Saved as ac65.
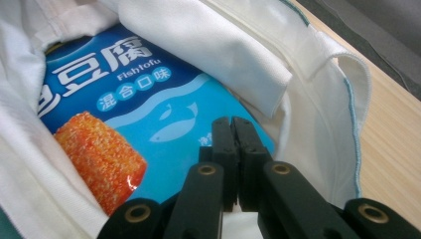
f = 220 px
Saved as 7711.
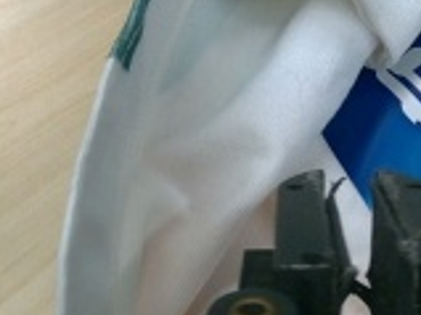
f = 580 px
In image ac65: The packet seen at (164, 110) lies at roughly 15.5 cm from the camera.
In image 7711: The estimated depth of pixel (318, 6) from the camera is 14.6 cm.
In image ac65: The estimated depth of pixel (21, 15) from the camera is 18.3 cm.
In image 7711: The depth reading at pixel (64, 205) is 24.1 cm.
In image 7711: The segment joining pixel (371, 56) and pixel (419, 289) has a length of 9.8 cm.
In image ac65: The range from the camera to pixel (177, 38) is 16.1 cm.
